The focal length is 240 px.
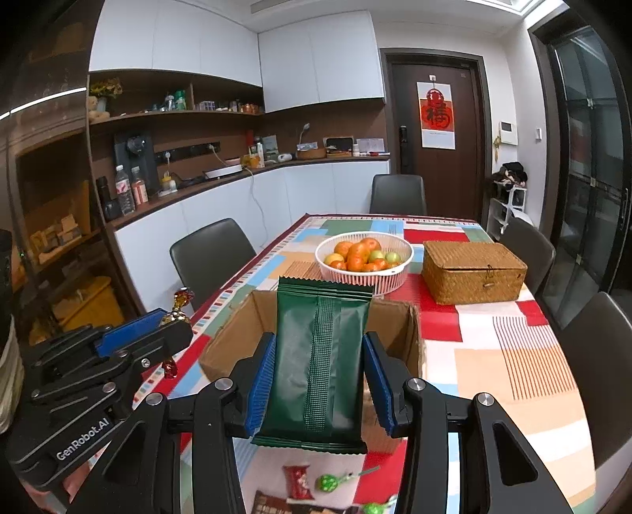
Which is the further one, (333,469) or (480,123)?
(480,123)

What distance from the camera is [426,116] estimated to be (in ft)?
5.819

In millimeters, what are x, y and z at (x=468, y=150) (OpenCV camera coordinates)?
(1420, -1168, 1794)

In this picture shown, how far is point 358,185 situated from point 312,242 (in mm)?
1188

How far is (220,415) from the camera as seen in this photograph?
6.0 centimetres

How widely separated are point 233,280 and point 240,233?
398 millimetres

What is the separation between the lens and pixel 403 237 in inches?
34.30

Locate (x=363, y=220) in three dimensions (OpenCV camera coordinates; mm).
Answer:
(203, -236, 1086)

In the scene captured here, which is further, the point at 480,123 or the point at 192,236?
the point at 480,123

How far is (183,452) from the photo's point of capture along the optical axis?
24.7 cm

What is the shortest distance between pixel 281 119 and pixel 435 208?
1.757 metres

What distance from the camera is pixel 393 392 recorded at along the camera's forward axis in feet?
0.240

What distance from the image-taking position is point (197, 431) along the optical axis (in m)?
0.052

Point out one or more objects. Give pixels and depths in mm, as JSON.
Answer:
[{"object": "dark green snack packet", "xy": [322, 364], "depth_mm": 109}]

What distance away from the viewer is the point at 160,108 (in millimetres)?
1019

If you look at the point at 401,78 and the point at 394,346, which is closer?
the point at 394,346

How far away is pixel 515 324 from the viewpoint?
39.6 cm

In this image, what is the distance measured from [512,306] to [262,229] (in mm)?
1608
